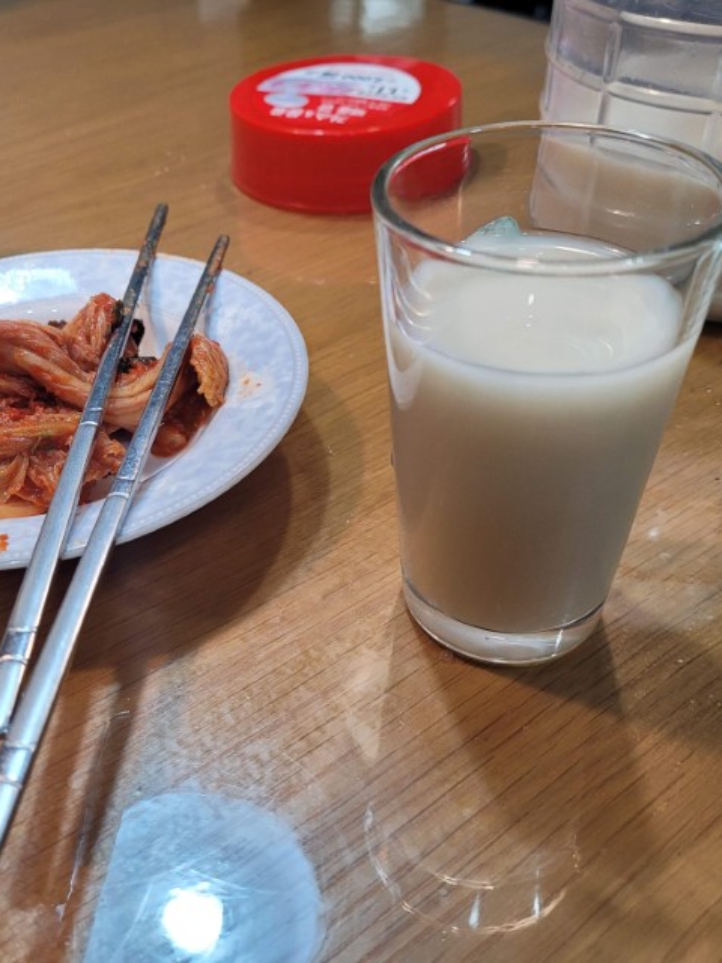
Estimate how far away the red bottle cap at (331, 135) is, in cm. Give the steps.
Opposite edges: (229, 125), (461, 125)
True span: about 10.6 cm
Apparent span = 461 - 229 = 232 px
Focal length: about 960 px
Distance from the camera = focal length * true span / apparent span = 960 * 10.6 / 232 = 43.9 cm
